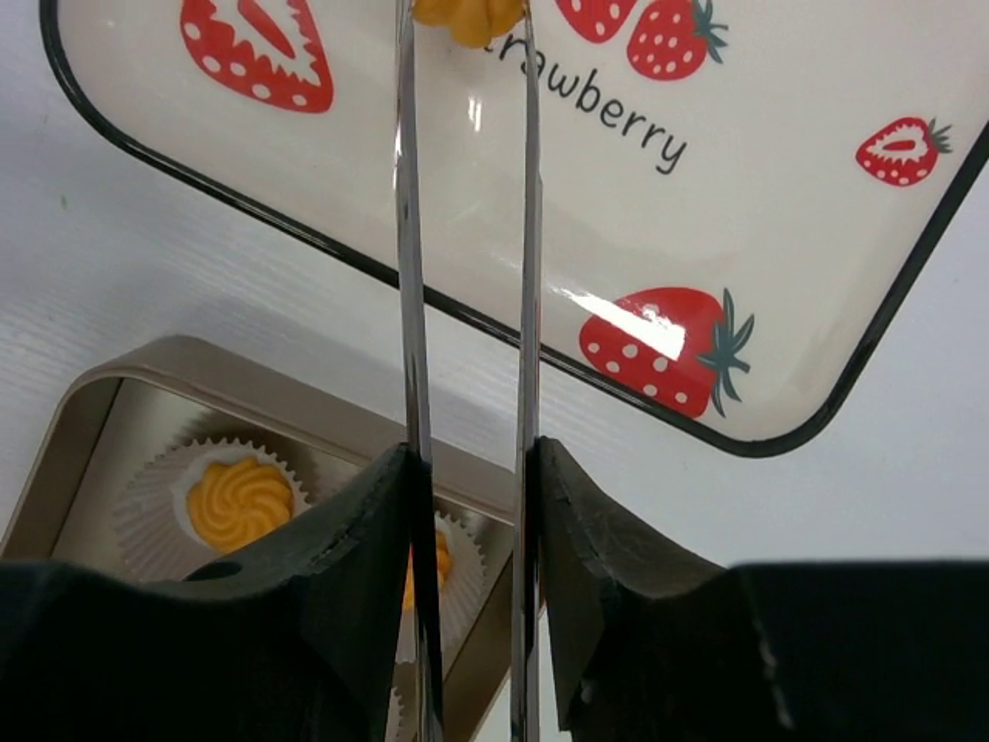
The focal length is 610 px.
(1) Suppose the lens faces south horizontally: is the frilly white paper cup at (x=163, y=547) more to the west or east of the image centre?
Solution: east
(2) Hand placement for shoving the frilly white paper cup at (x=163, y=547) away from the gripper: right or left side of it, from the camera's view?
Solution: right
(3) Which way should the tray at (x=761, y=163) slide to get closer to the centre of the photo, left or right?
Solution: left
